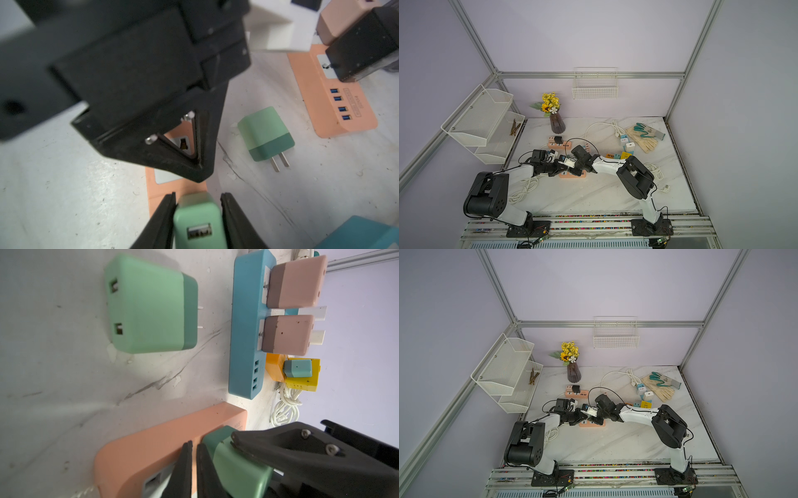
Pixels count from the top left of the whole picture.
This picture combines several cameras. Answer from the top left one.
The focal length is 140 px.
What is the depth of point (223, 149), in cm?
16.1
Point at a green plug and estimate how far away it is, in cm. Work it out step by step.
Location: (197, 213)
Endpoints: (172, 220), (222, 220)
Size in pixels = 222 − 172 = 50 px
Real size ≈ 2.5 cm
Distance = focal length × real size ÷ size in pixels = 140 × 2.5 ÷ 50 = 7.0 cm
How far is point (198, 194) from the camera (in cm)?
9.8
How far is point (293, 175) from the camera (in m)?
0.160
